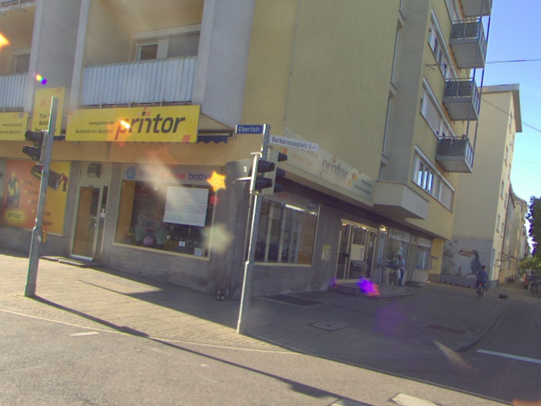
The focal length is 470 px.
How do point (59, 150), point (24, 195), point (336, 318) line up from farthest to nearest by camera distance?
1. point (24, 195)
2. point (59, 150)
3. point (336, 318)

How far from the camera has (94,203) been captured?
54.2 ft

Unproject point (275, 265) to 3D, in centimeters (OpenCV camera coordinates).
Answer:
(16, 169, 1310)

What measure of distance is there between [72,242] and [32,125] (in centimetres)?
338

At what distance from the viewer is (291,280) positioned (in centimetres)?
1405

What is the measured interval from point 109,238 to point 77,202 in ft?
5.82

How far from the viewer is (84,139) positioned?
11.6 metres

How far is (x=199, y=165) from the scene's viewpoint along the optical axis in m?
11.7

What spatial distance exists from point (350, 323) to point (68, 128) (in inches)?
326

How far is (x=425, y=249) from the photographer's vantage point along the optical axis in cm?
3301

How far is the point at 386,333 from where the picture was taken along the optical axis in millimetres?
10033

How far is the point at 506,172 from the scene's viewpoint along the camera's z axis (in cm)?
4022

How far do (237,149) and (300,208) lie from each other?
12.4 feet

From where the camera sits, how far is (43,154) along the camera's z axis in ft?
28.2

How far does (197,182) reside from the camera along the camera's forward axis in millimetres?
11914

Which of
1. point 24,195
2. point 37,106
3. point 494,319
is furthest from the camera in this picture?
point 494,319

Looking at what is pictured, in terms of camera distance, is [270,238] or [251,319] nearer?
[251,319]

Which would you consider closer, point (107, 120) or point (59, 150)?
point (107, 120)

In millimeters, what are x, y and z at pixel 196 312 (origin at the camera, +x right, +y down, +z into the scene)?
(-1453, 2083, 9119)

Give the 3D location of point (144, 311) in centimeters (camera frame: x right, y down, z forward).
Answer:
(-231, 193, 854)

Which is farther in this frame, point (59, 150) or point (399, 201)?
point (399, 201)

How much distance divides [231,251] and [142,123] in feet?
11.2

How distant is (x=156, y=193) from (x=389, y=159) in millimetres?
10282
